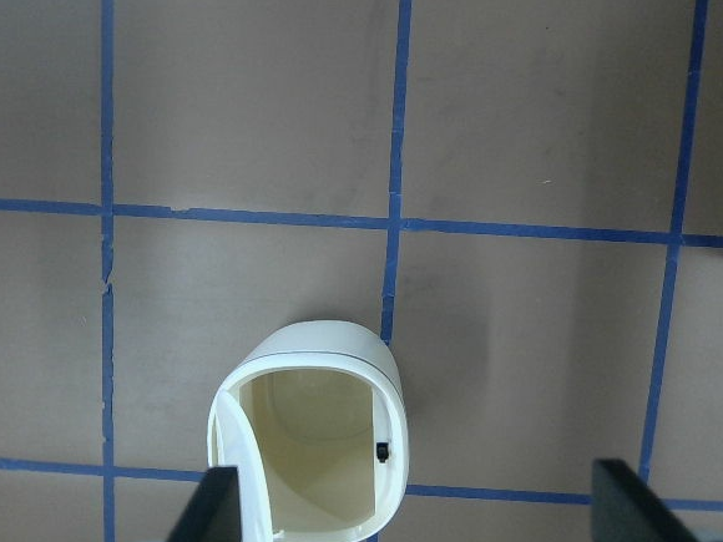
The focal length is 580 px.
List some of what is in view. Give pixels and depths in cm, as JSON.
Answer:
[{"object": "small dark latch", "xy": [382, 447], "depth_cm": 36.9}]

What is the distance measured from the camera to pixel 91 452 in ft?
1.73

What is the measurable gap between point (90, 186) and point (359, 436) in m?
0.31

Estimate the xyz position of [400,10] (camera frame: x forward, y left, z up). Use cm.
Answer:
(45.4, -3.1, 20.7)

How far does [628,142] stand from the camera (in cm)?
46.2

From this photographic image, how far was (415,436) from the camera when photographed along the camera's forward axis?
51.0 cm

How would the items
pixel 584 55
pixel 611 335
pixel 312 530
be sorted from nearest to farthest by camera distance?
1. pixel 312 530
2. pixel 584 55
3. pixel 611 335

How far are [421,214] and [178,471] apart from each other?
317 millimetres

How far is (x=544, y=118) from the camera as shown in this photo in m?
0.46

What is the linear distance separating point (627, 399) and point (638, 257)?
0.12 metres

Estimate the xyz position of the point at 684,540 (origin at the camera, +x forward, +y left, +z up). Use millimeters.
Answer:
(110, -62, -52)

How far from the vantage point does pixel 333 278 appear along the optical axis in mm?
491

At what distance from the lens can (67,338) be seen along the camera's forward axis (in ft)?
1.68

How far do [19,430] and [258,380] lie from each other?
232 millimetres

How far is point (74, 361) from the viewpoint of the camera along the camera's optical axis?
51.4 cm

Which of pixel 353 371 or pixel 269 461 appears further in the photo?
pixel 269 461

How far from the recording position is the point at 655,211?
0.47 metres

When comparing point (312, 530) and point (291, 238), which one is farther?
point (291, 238)
